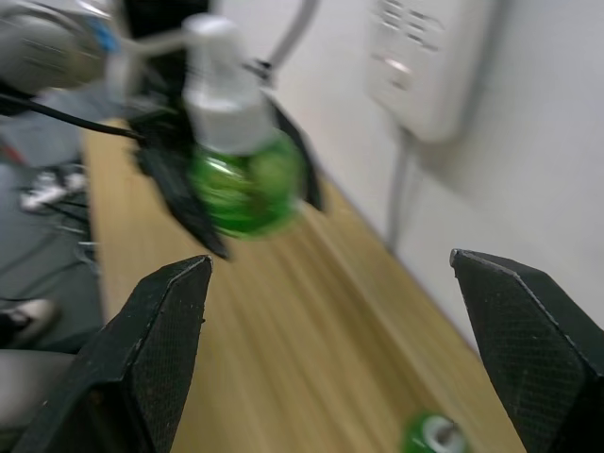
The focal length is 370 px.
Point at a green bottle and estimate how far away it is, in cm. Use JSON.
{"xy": [432, 433], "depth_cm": 26.9}
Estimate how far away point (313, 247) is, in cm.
41.0
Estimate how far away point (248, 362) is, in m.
0.323
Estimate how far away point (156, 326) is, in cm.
6.7
